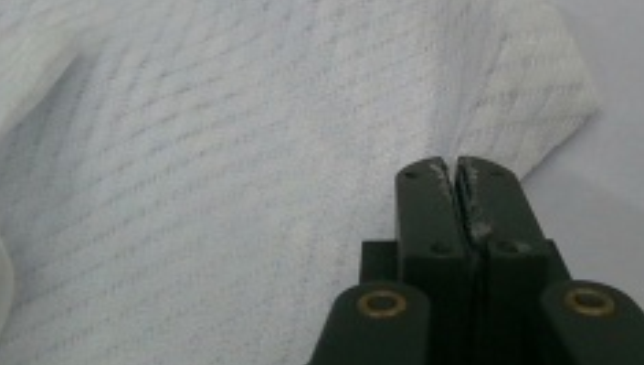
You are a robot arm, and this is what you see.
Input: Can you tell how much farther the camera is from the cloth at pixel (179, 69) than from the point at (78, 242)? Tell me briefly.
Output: I'd say 0.027 meters.
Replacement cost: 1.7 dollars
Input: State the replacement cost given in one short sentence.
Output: The replacement cost is 1.7 dollars.
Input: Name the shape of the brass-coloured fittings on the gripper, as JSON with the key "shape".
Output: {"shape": "ring"}
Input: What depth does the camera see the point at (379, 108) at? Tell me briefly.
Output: About 0.118 meters.
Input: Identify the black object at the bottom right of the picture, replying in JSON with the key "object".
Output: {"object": "robot gripper"}
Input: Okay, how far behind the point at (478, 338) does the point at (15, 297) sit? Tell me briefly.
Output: The gap is 0.046 meters.
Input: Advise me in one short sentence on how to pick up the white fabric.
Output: Pinch a raised fold or edge gently and lift slowly so that it doesn't snag.
